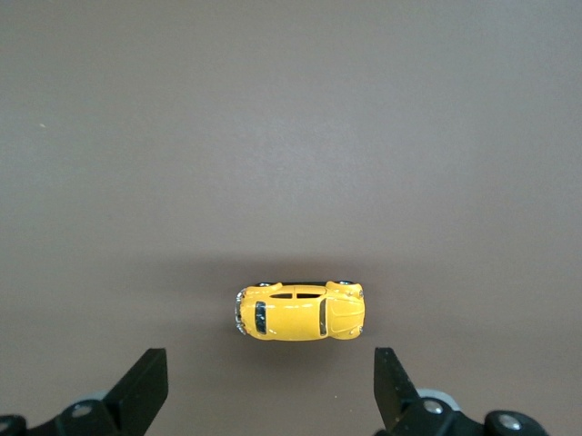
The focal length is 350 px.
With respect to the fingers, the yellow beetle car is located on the right.
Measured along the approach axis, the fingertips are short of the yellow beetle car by 112 mm.
